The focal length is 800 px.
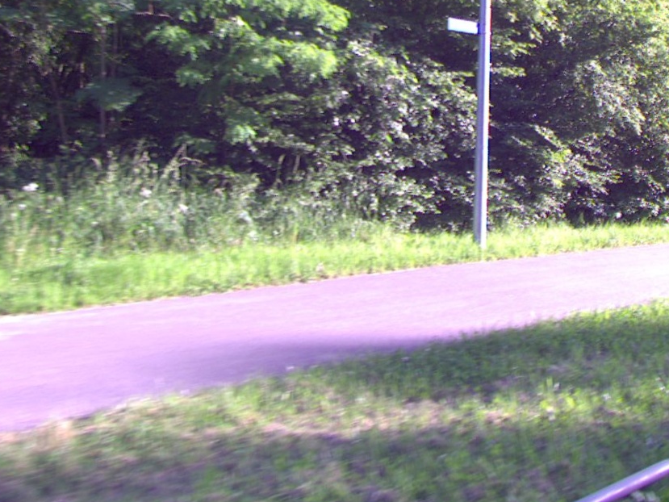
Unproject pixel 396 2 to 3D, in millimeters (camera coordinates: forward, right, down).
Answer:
(12907, 1031, -3947)

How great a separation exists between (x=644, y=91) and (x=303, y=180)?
7.09m

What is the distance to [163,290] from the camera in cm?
801

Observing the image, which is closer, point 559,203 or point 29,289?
point 29,289

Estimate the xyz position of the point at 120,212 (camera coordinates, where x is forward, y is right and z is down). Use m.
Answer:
(9.60, -2.53, -0.44)

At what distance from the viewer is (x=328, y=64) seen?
10.5 metres

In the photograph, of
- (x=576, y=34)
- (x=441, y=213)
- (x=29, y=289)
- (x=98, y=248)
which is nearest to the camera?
(x=29, y=289)

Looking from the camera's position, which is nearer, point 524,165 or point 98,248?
point 98,248

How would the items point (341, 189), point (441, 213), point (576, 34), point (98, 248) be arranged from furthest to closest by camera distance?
point (576, 34) > point (441, 213) > point (341, 189) > point (98, 248)

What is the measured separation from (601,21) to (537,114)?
196 cm

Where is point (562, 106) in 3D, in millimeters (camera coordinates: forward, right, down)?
(13595, 3962, -2402)

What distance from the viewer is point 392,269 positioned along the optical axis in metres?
9.76

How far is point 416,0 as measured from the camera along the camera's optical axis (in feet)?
42.1

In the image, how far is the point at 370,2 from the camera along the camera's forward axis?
13597mm

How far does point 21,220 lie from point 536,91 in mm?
9029

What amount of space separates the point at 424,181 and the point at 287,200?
2.47m

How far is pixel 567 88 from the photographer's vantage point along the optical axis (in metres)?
13.5

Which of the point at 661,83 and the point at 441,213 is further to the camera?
the point at 661,83

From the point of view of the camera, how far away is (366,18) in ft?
35.3

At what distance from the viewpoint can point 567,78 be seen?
1333cm

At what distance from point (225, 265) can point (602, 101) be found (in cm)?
768

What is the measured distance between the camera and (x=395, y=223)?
1209 cm

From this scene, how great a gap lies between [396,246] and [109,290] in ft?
13.0
